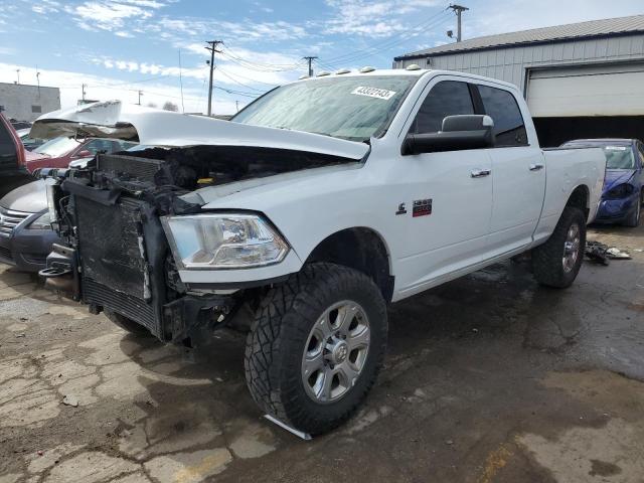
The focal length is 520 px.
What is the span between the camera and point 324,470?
248cm

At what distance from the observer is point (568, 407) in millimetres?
3107

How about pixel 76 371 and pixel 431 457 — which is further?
pixel 76 371

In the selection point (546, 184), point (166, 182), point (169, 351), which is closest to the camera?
point (166, 182)

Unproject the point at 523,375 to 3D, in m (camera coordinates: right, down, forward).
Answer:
(1.36, 0.90, 3.52)

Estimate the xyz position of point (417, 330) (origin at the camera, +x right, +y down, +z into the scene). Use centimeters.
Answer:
(78, 73, 431)

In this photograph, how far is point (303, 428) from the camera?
2.62 m

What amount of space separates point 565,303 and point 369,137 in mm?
3174

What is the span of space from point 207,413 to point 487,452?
1.54 m

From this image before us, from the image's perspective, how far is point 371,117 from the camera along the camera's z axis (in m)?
3.31

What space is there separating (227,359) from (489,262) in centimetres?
217

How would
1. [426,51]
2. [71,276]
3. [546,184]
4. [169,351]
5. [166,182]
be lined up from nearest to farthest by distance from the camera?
[166,182]
[71,276]
[169,351]
[546,184]
[426,51]

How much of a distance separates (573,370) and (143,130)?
3.16 meters

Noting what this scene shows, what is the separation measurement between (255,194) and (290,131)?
0.49 metres

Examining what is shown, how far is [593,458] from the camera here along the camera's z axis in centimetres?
261

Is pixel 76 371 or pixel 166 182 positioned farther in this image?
pixel 76 371

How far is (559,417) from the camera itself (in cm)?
299

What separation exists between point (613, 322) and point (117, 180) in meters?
4.24

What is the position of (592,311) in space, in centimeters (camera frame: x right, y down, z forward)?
(254, 66, 492)

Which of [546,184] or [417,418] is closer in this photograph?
[417,418]

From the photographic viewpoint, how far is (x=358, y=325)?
2.86 meters

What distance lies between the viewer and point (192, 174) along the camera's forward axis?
282cm

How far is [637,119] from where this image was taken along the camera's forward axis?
20438mm
